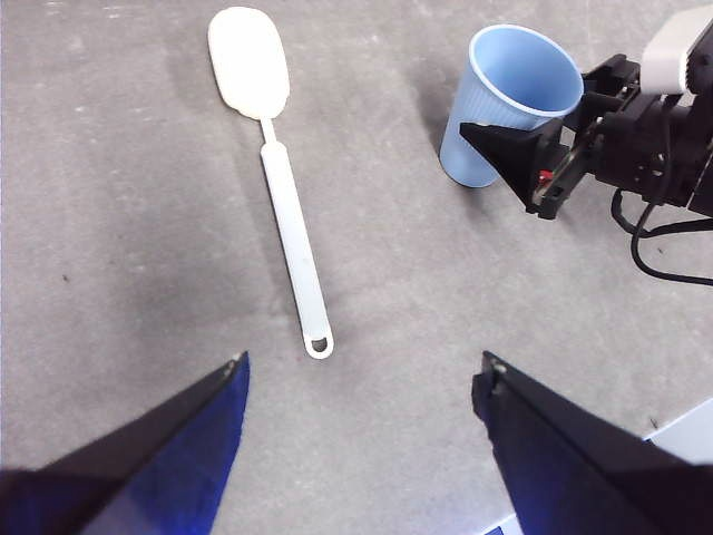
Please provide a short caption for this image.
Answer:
Spatula and blue cup near robotic grippers
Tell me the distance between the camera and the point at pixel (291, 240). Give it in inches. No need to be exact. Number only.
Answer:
14
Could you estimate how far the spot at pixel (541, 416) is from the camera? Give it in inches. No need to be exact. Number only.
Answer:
3
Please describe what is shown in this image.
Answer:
A white spatula lies on a grey surface near a light blue cup, with a black robotic gripper beside the cup and the dark fingers of another gripper at the bottom edge.
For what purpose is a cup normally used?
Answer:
A cup is normally used for holding beverages to drink.
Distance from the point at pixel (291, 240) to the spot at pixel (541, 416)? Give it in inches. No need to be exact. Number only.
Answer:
12
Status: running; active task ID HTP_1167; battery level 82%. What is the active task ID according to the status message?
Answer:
The active task ID is HTP_1167.
